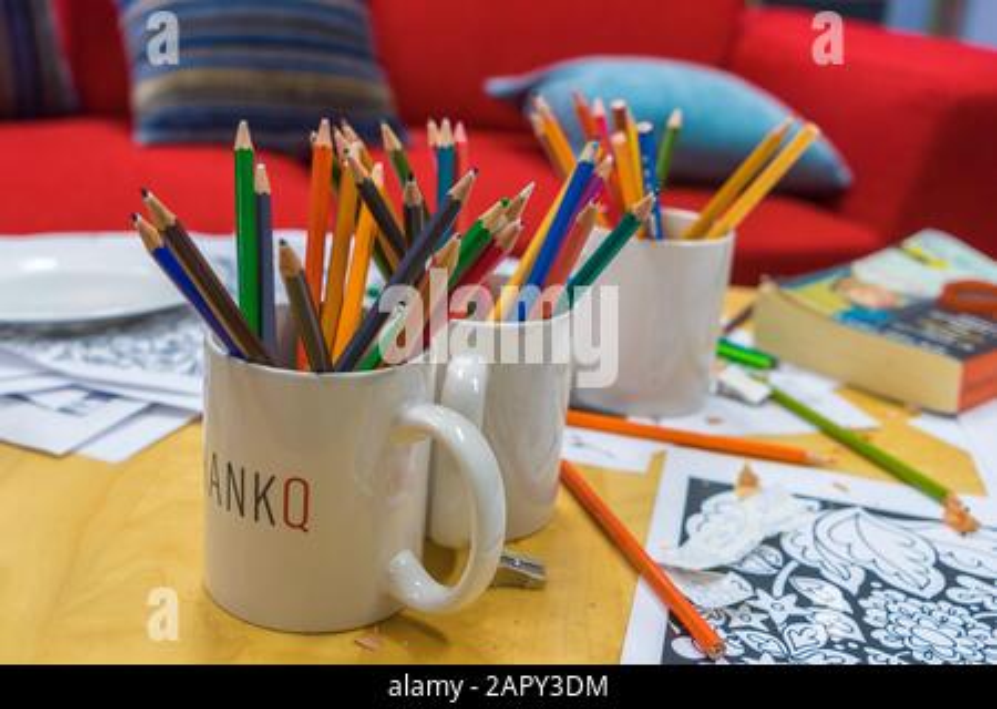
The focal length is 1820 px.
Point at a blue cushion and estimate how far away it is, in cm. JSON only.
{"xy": [703, 111], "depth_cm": 187.8}
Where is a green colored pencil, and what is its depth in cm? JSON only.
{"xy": [247, 227], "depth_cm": 71.7}
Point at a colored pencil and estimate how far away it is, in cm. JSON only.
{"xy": [696, 439], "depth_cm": 98.9}
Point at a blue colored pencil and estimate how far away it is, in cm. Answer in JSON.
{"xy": [266, 260], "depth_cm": 72.7}
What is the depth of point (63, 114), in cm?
198.3
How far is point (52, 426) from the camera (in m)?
0.937
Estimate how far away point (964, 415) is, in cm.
106.3
